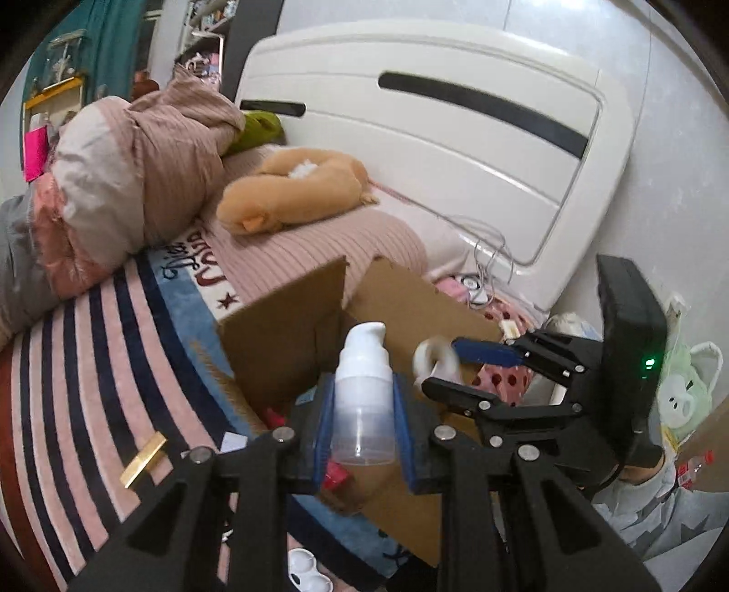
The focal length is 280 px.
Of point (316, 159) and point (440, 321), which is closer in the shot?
point (440, 321)

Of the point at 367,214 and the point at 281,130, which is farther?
the point at 281,130

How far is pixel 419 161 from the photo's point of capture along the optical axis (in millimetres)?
584

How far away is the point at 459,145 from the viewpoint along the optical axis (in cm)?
51.0

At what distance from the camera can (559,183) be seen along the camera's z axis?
1.328 feet

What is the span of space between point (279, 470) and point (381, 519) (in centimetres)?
13.8

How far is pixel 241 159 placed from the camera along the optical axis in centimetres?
61.7

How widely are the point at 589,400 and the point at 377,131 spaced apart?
720 millimetres

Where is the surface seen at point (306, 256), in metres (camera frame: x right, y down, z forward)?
(-0.082, -0.075, 0.396)

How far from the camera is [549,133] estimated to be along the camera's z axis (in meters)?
0.375

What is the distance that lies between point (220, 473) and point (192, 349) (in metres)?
0.349

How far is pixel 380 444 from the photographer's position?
94 mm

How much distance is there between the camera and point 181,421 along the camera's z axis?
26.6cm

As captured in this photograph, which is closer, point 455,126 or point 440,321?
point 440,321

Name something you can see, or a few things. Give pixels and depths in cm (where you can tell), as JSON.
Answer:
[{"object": "white cap", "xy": [364, 363], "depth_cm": 11.9}, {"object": "white headboard", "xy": [433, 150], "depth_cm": 55.3}, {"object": "tape roll", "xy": [433, 360], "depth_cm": 21.0}, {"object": "striped blanket", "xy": [91, 387]}, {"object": "open cardboard box", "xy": [283, 328], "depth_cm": 23.5}, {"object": "gold bar", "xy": [144, 460]}]

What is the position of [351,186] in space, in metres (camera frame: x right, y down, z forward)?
(-0.025, -0.244, 0.523)

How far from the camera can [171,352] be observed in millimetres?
331

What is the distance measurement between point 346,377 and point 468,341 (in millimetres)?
133
